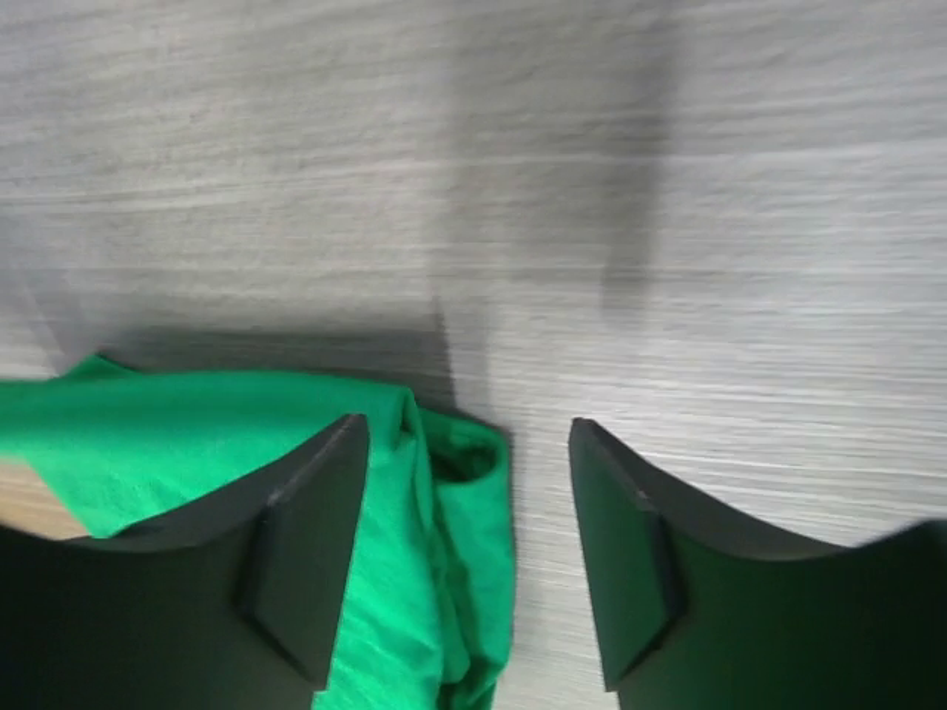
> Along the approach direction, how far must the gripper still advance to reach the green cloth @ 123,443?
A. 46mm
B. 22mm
B
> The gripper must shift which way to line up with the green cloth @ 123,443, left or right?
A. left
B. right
A
